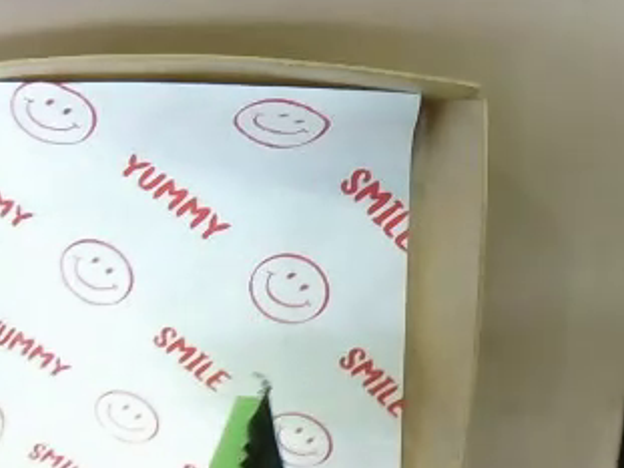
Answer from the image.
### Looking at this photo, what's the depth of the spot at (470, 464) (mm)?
177 millimetres

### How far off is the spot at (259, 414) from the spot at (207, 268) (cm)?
4.0 centimetres

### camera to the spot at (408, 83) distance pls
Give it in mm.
131 millimetres

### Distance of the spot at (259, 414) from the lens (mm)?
136 millimetres

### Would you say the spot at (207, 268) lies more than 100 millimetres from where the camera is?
Yes

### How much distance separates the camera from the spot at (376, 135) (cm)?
14.1 centimetres

